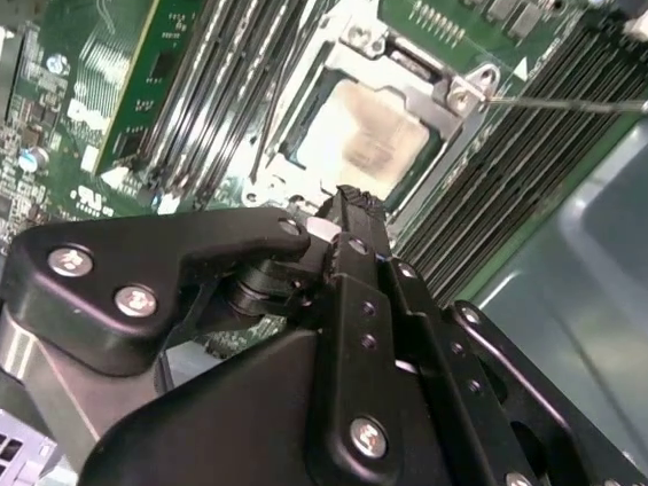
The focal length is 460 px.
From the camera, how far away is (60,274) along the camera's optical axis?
0.065 metres

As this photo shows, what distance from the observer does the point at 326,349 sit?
80 millimetres

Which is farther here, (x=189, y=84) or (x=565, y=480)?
(x=189, y=84)

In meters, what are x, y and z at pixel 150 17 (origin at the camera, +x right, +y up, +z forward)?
(-0.054, 0.070, 0.140)

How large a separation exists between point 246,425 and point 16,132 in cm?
19.4

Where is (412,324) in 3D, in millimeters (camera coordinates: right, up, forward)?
(20, -18, 103)

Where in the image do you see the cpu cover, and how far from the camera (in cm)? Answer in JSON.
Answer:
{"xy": [329, 49], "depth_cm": 16.9}

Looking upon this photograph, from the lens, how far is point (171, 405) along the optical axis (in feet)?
0.201

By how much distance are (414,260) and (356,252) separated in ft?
0.326

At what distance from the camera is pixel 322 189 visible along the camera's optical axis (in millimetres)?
195

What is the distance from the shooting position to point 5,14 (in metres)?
0.135

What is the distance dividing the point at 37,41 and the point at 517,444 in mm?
209

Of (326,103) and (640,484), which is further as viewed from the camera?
(326,103)

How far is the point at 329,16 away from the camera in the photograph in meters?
0.166

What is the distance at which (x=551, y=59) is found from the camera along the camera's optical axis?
17.1cm

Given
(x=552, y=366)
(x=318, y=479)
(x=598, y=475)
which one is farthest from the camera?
(x=552, y=366)

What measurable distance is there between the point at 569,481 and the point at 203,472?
6.9 cm

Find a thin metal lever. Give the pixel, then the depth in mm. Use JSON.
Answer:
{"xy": [564, 106], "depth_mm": 178}

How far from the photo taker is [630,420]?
13.2 centimetres
